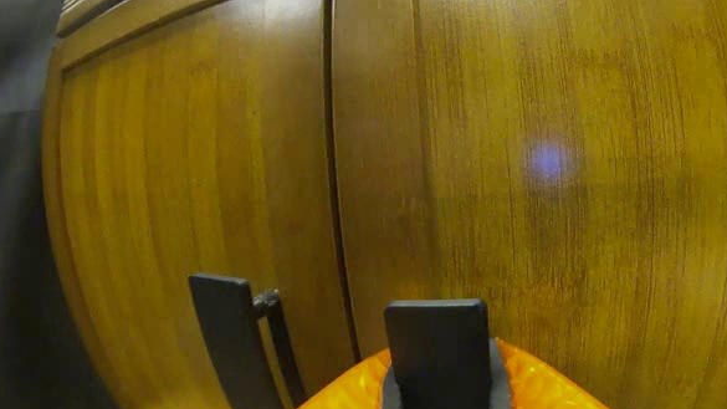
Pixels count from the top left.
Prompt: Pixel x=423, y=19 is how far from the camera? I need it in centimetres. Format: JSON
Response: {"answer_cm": 13.7}

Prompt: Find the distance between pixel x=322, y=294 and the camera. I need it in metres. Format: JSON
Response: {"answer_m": 0.174}

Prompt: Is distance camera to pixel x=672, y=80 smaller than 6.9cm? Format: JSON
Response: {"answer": false}

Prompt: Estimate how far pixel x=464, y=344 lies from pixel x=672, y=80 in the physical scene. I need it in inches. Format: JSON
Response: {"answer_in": 5.0}

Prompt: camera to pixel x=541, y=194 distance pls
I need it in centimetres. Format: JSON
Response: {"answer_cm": 13.1}

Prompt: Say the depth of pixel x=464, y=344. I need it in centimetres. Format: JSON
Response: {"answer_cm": 10.9}

